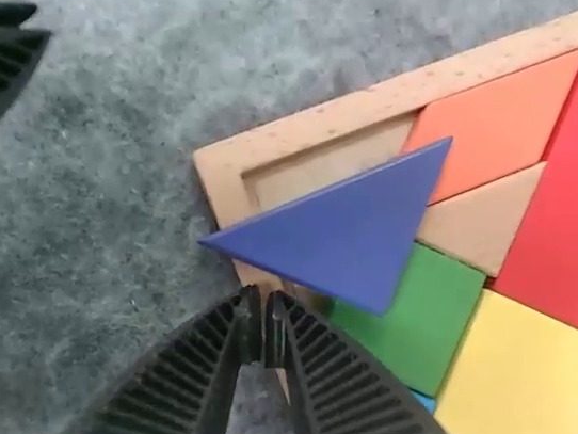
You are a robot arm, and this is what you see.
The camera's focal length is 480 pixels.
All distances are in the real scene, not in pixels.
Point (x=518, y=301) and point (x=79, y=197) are 12.1 cm apart.
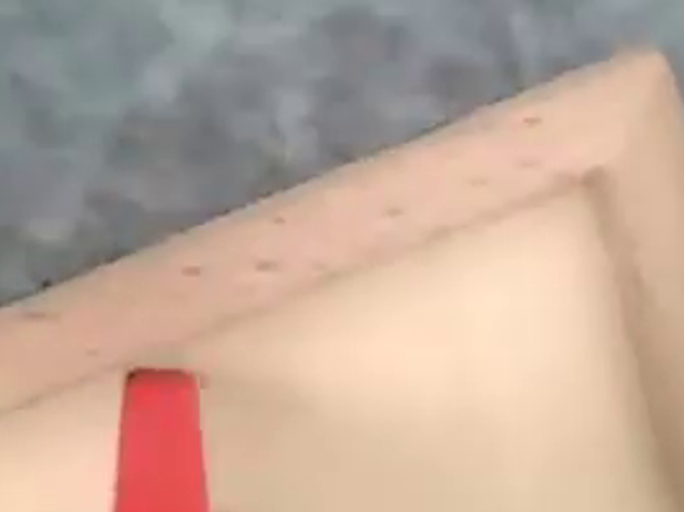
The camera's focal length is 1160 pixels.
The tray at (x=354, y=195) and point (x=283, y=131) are 1.2 cm apart.
